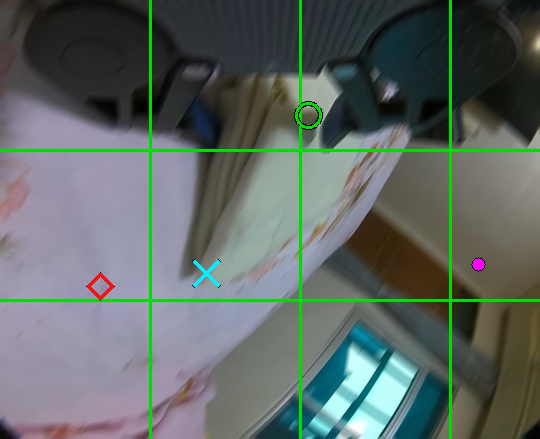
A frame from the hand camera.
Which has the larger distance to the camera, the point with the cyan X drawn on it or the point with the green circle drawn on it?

The point with the cyan X drawn on it is more distant.

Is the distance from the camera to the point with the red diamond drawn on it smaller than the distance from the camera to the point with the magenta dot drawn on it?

Yes

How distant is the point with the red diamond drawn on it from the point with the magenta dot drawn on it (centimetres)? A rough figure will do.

Around 331 cm, point to point.

